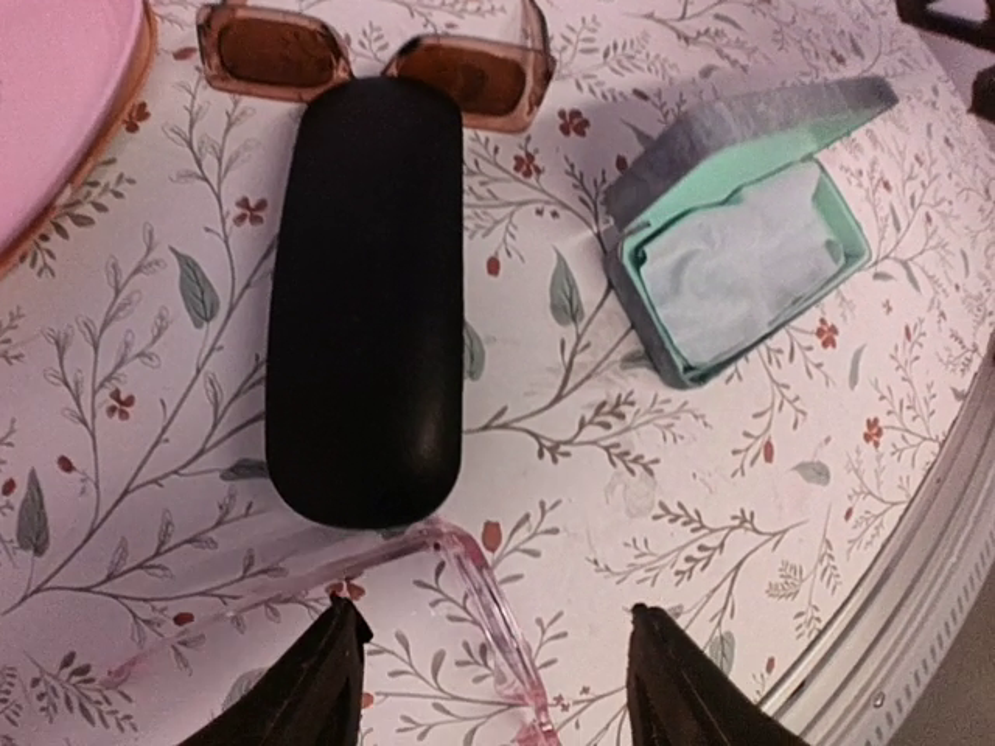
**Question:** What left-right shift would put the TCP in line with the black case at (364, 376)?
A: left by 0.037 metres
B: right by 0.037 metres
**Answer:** A

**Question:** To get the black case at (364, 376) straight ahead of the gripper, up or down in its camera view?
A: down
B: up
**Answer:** B

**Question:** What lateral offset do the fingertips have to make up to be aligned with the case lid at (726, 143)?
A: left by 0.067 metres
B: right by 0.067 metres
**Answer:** B

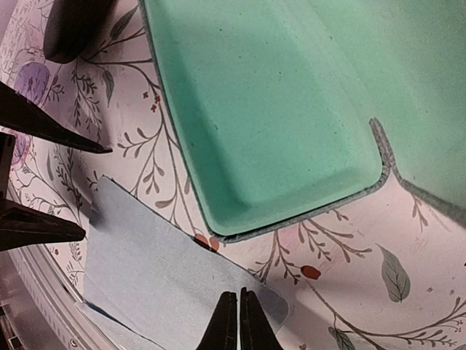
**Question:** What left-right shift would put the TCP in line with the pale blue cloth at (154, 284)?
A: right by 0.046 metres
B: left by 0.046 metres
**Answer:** B

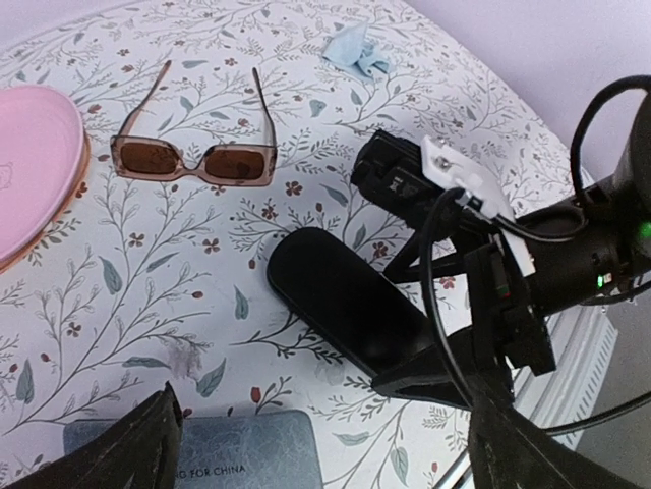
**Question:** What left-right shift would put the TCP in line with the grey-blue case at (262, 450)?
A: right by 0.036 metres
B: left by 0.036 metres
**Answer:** B

